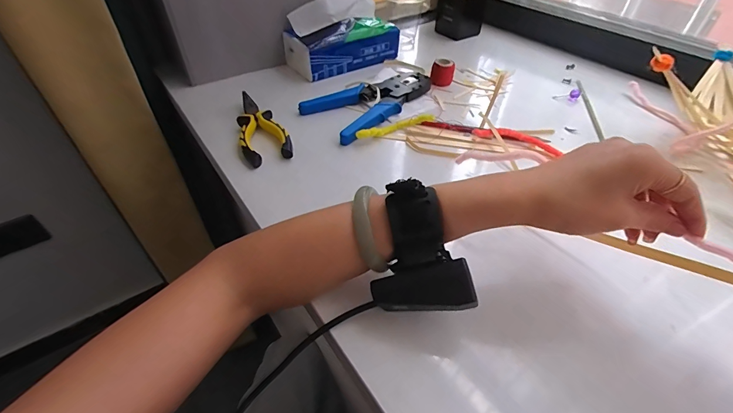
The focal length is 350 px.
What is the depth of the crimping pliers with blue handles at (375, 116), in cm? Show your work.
Edges: (301, 115), (428, 76)
True span across the line of sight ≈ 19.0 cm
Span in the image = √((428 − 301)² + (115 − 76)²) = 133 px
Depth = focal length × true span ÷ span in the image = 350 × 19.0 ÷ 133 = 50.0 cm
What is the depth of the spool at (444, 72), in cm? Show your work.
Edges: (442, 58), (442, 87)
True span across the line of sight ≈ 4.5 cm
Span in the image = 87 − 58 = 29 px
Depth = focal length × true span ÷ span in the image = 350 × 4.5 ÷ 29 = 54.3 cm
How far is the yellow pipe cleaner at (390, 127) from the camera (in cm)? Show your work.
Edges: (356, 137), (435, 117)
True span across the line of sight ≈ 10.5 cm
Span in the image = √((435 − 356)² + (137 − 117)²) = 81 px
Depth = focal length × true span ÷ span in the image = 350 × 10.5 ÷ 81 = 45.4 cm
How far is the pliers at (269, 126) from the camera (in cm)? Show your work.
Edges: (242, 92), (262, 163)
True span across the line of sight ≈ 9.4 cm
Span in the image = √((262 − 242)² + (163 − 92)²) = 74 px
Depth = focal length × true span ÷ span in the image = 350 × 9.4 ÷ 74 = 44.5 cm
